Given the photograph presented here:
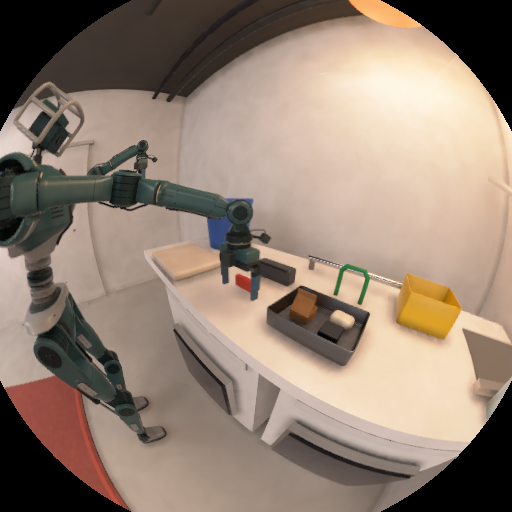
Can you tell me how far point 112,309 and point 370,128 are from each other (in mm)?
2941

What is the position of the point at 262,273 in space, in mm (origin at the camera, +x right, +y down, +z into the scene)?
(24, 65, 637)

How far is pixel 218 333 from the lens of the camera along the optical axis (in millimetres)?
379

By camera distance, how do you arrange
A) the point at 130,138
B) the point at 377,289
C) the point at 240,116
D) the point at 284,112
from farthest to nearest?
the point at 130,138 > the point at 240,116 > the point at 284,112 > the point at 377,289

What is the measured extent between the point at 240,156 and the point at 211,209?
1.246 meters

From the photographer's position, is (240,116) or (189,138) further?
(189,138)

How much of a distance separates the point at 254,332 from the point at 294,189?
0.993 metres

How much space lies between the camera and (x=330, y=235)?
0.997m

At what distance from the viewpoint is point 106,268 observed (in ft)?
5.739

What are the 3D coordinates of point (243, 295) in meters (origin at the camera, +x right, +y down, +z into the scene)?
(-0.039, 0.122, 0.519)

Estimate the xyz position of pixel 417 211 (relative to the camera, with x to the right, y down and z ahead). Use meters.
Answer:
(0.845, -0.233, 0.592)

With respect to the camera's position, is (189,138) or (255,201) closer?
(255,201)

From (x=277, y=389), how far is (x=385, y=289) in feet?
1.994

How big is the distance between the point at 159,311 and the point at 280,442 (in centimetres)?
180.3

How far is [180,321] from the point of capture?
73.1 centimetres

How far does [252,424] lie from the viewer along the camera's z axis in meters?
0.563

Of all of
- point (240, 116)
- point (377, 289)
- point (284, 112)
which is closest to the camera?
point (377, 289)

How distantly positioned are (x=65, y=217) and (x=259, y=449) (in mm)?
1351

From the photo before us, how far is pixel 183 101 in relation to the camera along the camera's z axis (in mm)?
1763

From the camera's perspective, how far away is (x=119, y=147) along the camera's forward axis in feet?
4.676

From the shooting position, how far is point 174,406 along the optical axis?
732 mm

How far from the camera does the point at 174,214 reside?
2.384 metres

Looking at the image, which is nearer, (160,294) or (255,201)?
(255,201)
